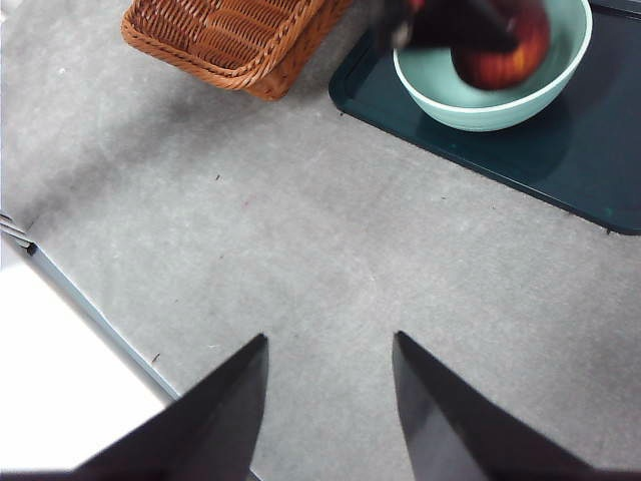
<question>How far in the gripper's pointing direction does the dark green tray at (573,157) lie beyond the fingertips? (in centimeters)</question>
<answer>Looks like 19.5 centimeters.</answer>
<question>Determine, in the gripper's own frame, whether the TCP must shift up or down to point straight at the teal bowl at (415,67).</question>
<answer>Move the gripper up.</answer>
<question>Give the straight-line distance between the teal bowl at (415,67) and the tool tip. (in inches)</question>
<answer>Around 10.2 inches, I'd say.</answer>
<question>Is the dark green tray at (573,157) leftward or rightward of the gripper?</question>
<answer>The answer is right.</answer>
